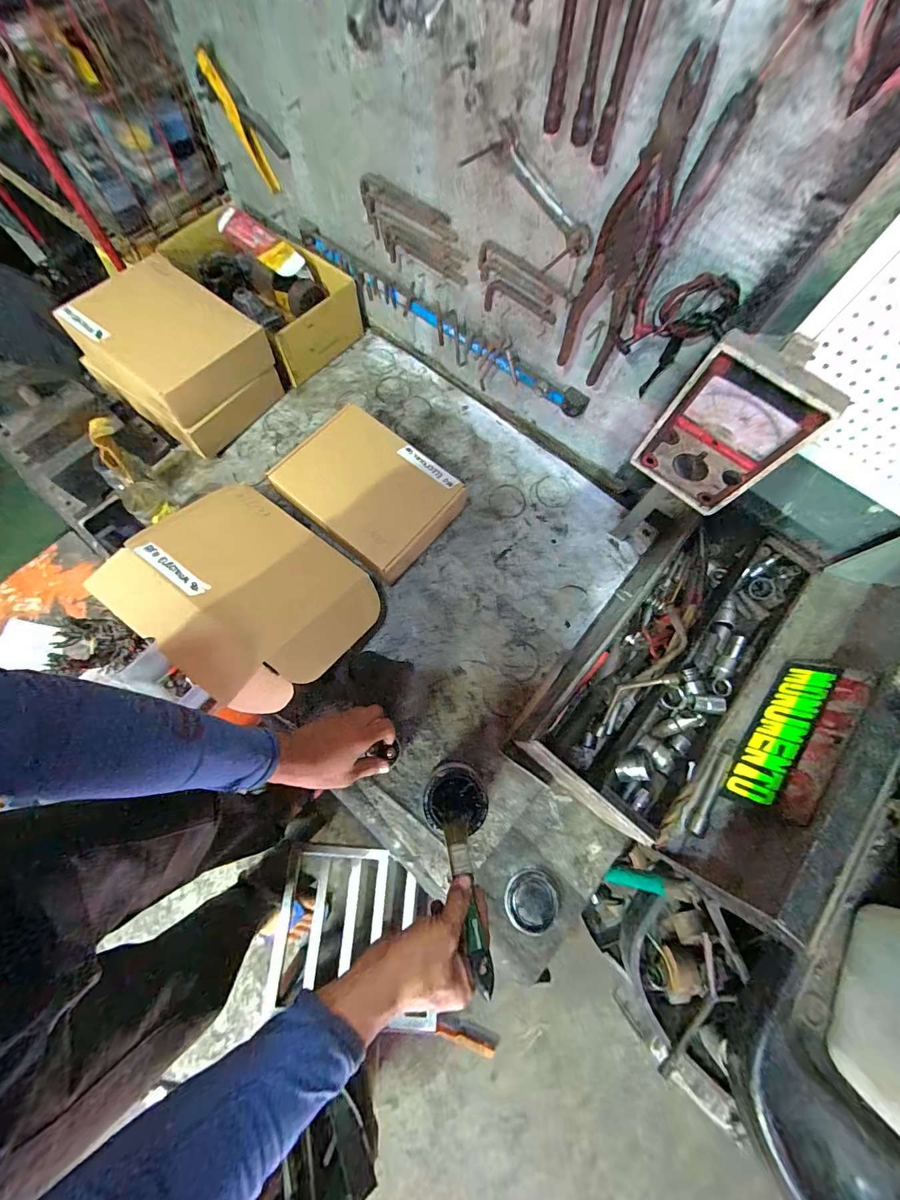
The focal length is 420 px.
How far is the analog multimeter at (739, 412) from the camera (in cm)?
44.1
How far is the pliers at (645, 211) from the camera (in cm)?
46.6
